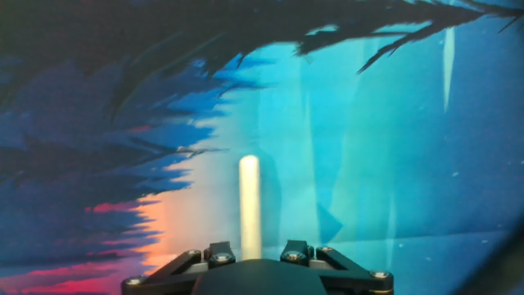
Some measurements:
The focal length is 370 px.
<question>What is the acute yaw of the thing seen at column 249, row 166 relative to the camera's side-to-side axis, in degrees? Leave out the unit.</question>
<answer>88</answer>
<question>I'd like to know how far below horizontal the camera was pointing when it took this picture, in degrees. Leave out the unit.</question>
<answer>87</answer>
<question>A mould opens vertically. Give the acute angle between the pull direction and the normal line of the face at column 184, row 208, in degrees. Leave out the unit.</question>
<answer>0</answer>
